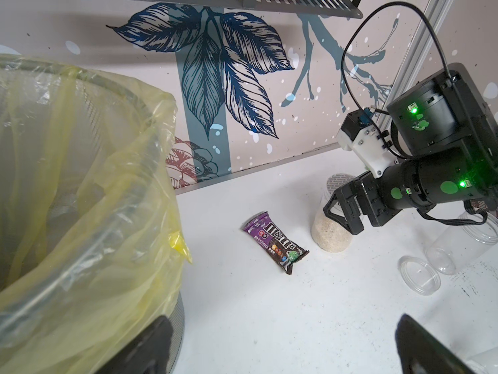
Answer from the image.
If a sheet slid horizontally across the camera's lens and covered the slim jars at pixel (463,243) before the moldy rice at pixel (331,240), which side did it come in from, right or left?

right

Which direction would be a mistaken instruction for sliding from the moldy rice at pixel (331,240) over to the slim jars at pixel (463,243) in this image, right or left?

left

